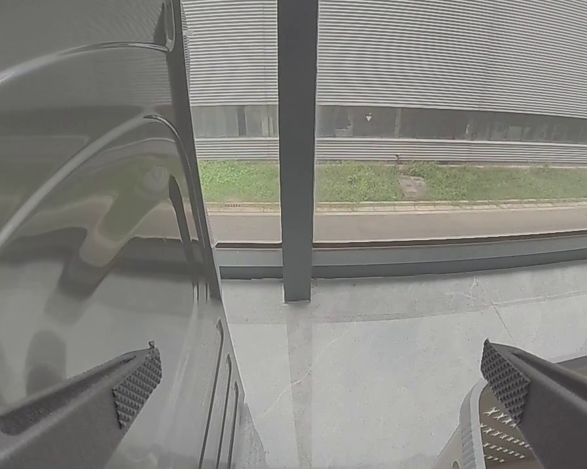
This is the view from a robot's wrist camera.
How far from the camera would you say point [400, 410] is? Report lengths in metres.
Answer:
0.617 m
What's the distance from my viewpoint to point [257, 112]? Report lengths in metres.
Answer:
0.708 m
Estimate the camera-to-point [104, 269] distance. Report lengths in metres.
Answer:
0.183 m
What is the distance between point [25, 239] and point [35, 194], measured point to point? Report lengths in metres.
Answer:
0.019 m
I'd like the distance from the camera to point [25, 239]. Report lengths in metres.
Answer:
0.121 m
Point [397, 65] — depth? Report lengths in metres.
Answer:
0.662 m
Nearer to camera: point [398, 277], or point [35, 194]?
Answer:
point [35, 194]
